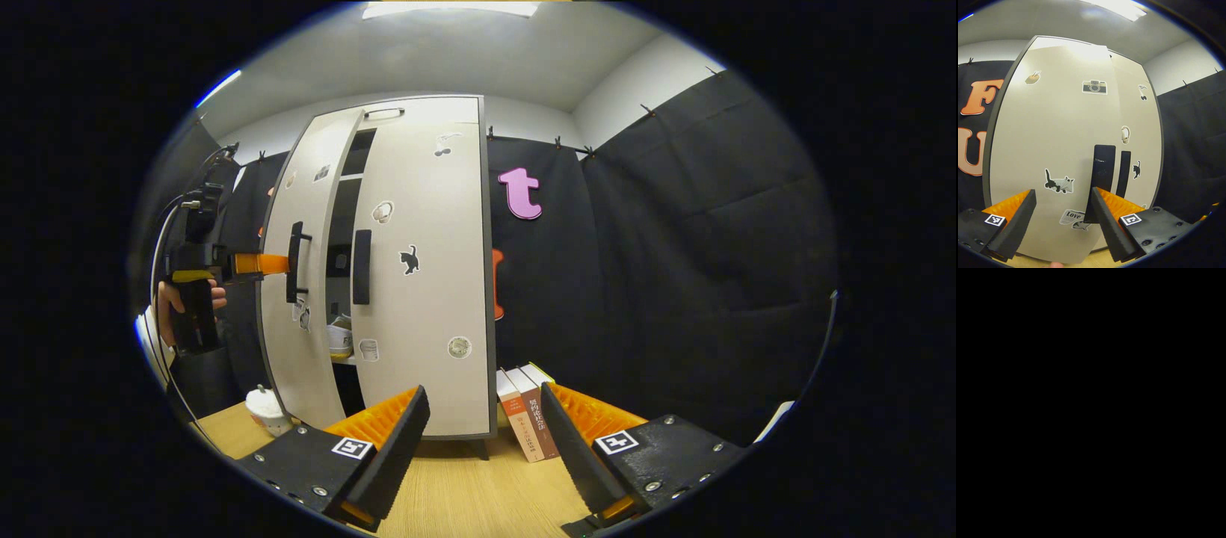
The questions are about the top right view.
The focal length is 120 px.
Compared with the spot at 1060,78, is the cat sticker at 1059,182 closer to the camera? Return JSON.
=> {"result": true}
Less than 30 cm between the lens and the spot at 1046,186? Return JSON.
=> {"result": true}
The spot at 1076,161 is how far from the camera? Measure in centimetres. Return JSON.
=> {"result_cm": 21.6}
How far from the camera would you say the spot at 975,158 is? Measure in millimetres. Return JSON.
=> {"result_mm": 434}
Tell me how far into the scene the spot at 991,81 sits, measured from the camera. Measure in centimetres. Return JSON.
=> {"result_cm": 54.0}
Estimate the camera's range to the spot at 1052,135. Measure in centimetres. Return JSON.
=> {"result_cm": 21.6}
